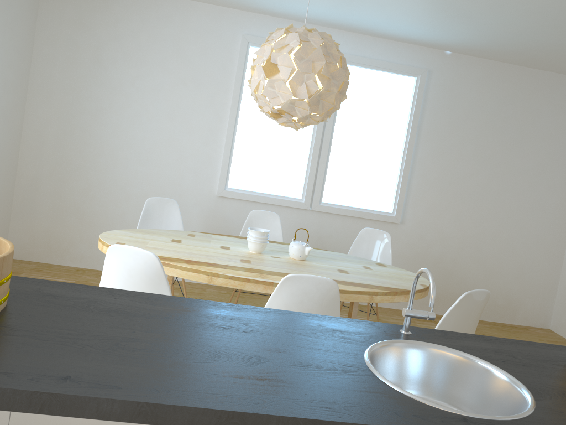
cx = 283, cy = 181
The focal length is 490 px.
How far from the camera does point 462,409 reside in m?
1.34

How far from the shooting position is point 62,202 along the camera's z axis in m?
4.68

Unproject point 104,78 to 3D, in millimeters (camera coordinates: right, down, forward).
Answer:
(-1692, -971, 4629)

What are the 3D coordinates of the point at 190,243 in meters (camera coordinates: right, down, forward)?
(-0.61, 0.41, 3.25)

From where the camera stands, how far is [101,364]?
98 cm

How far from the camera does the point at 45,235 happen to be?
4.68m

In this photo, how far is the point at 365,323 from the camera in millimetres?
1502

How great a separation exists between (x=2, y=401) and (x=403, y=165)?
14.8ft

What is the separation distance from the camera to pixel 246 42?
4698 millimetres

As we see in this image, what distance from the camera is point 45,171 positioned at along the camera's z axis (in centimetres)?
464

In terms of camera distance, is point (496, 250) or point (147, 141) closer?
point (147, 141)

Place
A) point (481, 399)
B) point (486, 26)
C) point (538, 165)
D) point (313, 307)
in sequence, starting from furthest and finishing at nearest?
point (538, 165) → point (486, 26) → point (313, 307) → point (481, 399)

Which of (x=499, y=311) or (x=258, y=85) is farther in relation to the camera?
(x=499, y=311)

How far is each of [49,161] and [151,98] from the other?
1132mm

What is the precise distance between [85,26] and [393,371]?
434 centimetres

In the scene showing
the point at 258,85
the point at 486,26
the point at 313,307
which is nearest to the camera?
the point at 313,307

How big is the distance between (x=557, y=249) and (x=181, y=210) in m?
4.01

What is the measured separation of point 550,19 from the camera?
3.59m

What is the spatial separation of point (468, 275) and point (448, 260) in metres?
0.28

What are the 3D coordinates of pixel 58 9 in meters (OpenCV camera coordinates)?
(-2.08, -1.59, 4.54)

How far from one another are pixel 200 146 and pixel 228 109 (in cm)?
45

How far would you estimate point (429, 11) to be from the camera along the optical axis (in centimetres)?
385
